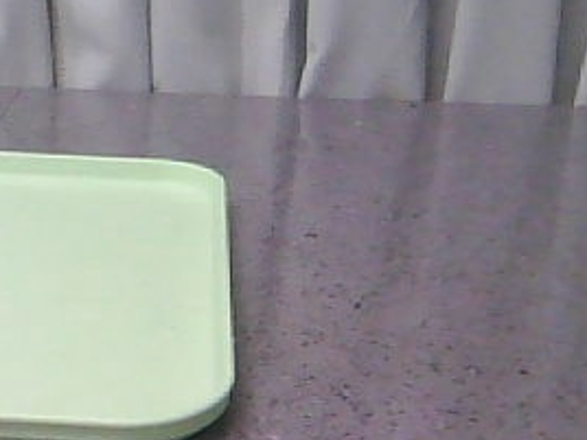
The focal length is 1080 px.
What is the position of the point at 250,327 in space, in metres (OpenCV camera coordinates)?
(-0.015, 0.039, 0.391)

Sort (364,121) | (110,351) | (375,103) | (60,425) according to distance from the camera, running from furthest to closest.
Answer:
(375,103)
(364,121)
(110,351)
(60,425)

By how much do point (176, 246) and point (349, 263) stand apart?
0.072 meters

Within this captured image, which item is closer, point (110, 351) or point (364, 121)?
point (110, 351)

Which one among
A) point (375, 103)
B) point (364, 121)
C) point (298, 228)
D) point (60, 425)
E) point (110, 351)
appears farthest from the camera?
point (375, 103)

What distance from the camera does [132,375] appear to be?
34.4cm

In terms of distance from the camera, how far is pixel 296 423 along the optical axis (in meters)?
0.328

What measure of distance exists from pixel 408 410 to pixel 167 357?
0.261 ft

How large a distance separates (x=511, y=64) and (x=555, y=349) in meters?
0.379

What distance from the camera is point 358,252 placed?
0.471 metres

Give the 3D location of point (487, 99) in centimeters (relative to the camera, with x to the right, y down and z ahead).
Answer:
(12.5, -7.8, 74.7)

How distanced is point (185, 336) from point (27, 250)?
0.330ft

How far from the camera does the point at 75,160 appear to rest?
52.6 cm

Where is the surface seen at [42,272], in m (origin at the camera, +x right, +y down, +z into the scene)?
(-0.098, 0.020, 0.416)

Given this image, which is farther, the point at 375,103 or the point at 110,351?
the point at 375,103

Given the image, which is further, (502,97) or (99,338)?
(502,97)

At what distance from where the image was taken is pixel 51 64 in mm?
751

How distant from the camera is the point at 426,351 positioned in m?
0.384

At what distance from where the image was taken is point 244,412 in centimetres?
33.2

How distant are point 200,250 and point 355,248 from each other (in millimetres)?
68

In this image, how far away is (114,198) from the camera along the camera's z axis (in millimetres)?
509

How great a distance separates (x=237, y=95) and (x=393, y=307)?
0.349 metres

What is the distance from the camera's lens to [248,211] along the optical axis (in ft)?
1.674
